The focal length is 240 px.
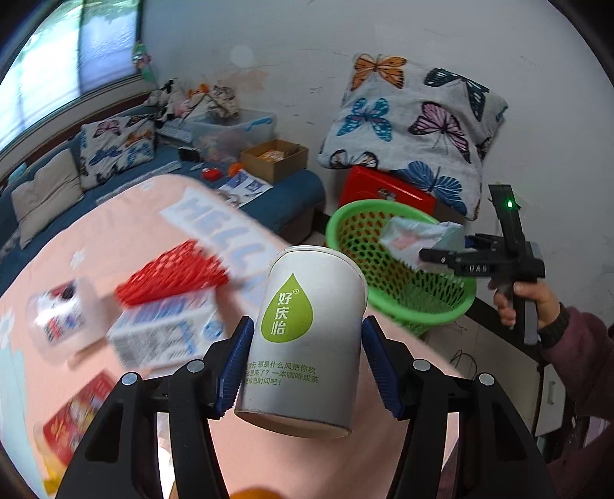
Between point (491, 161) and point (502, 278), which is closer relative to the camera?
point (502, 278)

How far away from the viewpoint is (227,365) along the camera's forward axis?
77 millimetres

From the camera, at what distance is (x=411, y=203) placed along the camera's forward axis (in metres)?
0.605

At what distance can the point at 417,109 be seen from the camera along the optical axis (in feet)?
1.731

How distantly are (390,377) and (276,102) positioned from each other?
125.5 cm

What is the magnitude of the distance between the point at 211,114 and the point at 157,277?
51.73 inches

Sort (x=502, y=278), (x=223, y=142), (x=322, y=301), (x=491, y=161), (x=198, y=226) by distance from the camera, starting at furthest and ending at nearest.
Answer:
(x=223, y=142) → (x=491, y=161) → (x=198, y=226) → (x=502, y=278) → (x=322, y=301)

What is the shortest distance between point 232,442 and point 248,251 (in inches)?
9.11

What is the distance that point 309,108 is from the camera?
0.916 m

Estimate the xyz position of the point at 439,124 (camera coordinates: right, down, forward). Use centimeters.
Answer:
(38.5, -39.7, 52.0)

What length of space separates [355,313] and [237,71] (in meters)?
1.439

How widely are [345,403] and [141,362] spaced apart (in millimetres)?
173

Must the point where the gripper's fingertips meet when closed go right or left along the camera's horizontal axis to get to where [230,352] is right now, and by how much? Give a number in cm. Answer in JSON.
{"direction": "left", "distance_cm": 2.9}

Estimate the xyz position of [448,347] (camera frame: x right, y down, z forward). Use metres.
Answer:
(0.666, 0.407, 0.909)

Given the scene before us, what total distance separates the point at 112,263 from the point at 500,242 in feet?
1.785

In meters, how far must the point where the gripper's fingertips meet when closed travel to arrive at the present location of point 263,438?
0.128

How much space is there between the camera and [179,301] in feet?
0.605

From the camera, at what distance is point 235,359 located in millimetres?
83

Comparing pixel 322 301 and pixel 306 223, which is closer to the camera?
pixel 322 301

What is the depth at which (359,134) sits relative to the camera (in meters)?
0.675

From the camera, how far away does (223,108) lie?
42.43 inches

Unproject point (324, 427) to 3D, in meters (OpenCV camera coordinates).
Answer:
(0.007, 0.065, 0.075)

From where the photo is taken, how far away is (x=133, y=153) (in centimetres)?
111.6

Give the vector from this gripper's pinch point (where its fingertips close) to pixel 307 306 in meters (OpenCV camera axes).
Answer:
(0.001, -0.016, -0.032)

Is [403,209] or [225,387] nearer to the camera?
[225,387]

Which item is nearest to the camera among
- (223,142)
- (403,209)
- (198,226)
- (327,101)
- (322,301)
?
(322,301)

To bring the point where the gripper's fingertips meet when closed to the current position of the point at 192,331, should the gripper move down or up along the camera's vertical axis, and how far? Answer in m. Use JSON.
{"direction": "down", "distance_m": 0.021}
